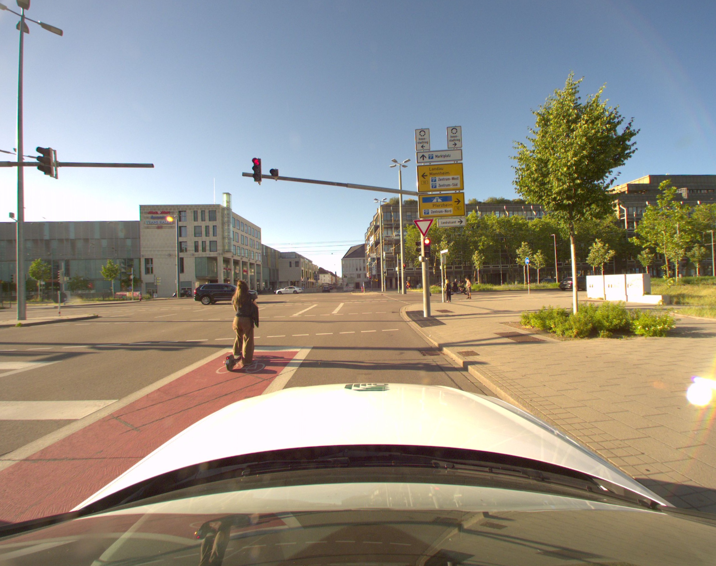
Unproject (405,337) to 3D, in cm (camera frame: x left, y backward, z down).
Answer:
(-119, -745, 153)

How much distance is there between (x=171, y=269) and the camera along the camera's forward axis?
6067 centimetres

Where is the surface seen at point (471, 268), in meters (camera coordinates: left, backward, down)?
(-27.69, -68.48, -3.28)

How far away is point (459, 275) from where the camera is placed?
6713 centimetres

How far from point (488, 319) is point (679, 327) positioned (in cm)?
440

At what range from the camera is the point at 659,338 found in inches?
221

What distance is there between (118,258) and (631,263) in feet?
407

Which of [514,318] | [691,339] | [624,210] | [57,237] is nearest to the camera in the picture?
[691,339]

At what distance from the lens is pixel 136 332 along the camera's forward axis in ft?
29.1

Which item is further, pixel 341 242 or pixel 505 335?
pixel 341 242

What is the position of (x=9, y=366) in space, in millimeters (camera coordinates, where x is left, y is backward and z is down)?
(6790, -5147, 1602)

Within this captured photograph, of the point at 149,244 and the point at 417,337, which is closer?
the point at 417,337

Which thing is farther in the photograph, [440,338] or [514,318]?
[514,318]

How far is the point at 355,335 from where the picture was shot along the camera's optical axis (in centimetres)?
761

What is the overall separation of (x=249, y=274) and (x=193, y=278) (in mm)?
17467

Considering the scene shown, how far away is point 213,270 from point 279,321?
63259 millimetres

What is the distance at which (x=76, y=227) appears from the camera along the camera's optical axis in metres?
59.3

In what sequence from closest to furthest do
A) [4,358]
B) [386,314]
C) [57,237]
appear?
1. [4,358]
2. [386,314]
3. [57,237]

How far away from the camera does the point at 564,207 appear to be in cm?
727

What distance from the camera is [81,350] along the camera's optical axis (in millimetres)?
6405

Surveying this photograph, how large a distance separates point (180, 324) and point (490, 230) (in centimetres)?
5938

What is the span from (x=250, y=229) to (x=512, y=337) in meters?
83.7

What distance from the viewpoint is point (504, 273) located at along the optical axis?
7042 centimetres
